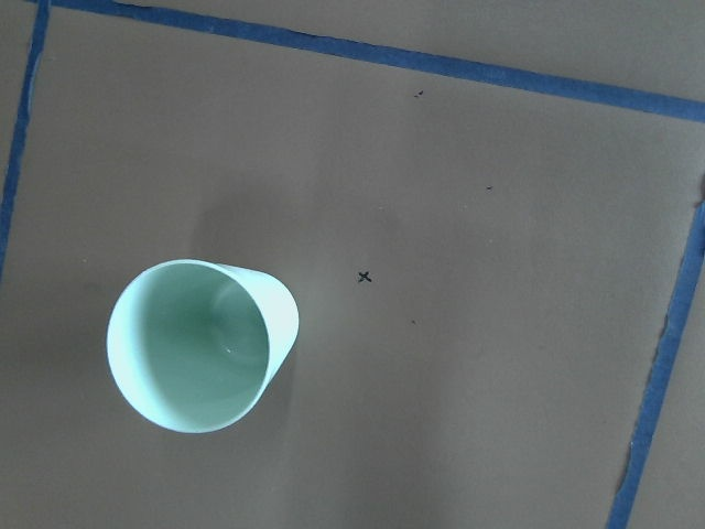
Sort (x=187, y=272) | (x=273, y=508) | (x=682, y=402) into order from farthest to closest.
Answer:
(x=273, y=508) → (x=682, y=402) → (x=187, y=272)

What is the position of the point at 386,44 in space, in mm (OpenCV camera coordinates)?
(18, -121, 283)

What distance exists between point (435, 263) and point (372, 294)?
4.0 centimetres

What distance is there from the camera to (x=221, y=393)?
0.849 ft

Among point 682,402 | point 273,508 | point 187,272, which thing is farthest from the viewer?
point 273,508

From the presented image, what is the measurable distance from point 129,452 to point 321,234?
0.607 feet

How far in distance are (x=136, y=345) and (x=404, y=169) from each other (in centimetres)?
16.6

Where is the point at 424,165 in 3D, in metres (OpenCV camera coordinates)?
(0.039, -0.054, 0.283)

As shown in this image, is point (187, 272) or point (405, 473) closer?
point (187, 272)

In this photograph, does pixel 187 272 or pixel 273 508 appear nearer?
pixel 187 272

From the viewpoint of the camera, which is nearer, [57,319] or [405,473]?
[405,473]

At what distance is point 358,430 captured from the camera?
296mm

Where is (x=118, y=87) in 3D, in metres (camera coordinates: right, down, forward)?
(-0.144, -0.107, 0.310)

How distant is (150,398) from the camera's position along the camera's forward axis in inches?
9.26

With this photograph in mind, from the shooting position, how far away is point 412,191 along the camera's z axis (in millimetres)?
285

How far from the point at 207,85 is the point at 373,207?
0.403 feet

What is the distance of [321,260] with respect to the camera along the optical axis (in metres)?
0.295

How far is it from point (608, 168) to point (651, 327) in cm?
8.7

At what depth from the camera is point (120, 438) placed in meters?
0.321

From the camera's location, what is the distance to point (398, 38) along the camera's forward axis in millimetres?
282

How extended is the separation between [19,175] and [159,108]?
0.105 metres

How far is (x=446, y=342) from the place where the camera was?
28.6 centimetres

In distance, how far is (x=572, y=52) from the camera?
0.268m
